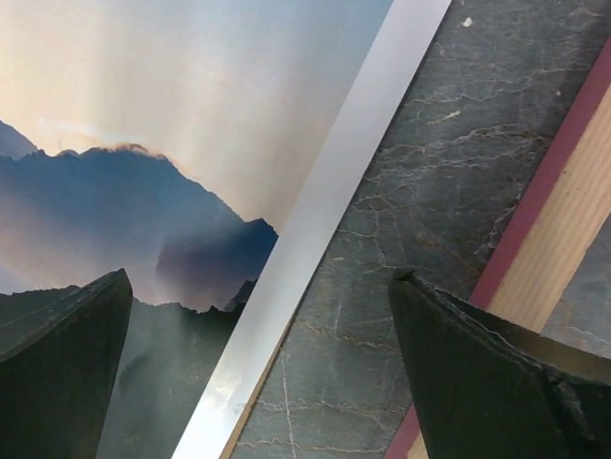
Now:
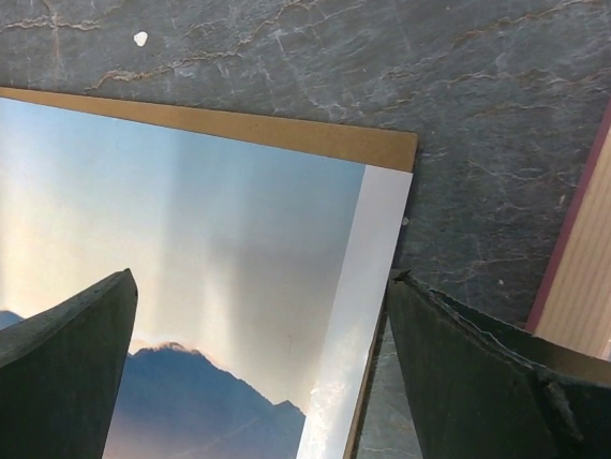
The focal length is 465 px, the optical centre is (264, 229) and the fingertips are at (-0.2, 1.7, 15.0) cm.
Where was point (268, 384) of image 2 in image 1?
[242, 200]
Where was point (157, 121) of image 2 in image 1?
out of view
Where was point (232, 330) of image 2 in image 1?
[210, 137]
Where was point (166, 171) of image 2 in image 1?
out of view
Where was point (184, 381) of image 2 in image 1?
[142, 188]
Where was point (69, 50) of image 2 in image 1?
out of view
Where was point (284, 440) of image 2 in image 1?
[249, 258]
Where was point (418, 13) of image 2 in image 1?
out of view
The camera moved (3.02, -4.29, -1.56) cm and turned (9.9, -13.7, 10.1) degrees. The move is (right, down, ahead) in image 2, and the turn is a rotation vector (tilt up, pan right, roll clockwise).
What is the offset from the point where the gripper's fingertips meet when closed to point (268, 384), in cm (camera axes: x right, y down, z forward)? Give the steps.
Same point in image 1: (242, 200)
Lens distortion: small
Corrected for the turn = (242, 200) rotated by (-9.9, 13.7, -10.1) degrees = (356, 275)
Shift in y = 275 - 384 = -109 px
Pixels from centre = 275 - 229 = 46 px
Depth = (focal length × move down - pixels from centre × move ahead) / shift = (465 × (-4.29) - 46 × (-1.56)) / (-109) = (-1994.85 - (-71.76)) / (-109) = -1923.09 / (-109) = 17.6 cm
Right of the camera = (x - centre x) × depth / focal length = (268 - 264) × 17.6 / 465 = 0.2 cm
Down from the camera = (y - centre y) × depth / focal length = (384 - 229) × 17.6 / 465 = 5.9 cm
From the fingertips = (right, down, depth) - fingertips = (0.2, 5.9, 17.6) - (-0.2, 1.7, 15.0) = (0.4, 4.2, 2.6) cm
Between the fingers? no
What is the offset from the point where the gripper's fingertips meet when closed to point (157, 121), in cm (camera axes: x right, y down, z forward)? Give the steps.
Same point in image 1: out of view, so can't triangulate
Depth by eye ≈ 19.5 cm
Right of the camera = (x - centre x) × depth / focal length = (157 - 264) × 19.5 / 465 = -4.5 cm
Down from the camera = (y - centre y) × depth / focal length = (121 - 229) × 19.5 / 465 = -4.5 cm
From the fingertips = (right, down, depth) - fingertips = (-4.5, -4.5, 19.5) - (-0.2, 1.7, 15.0) = (-4.3, -6.2, 4.5) cm
Between the fingers? no
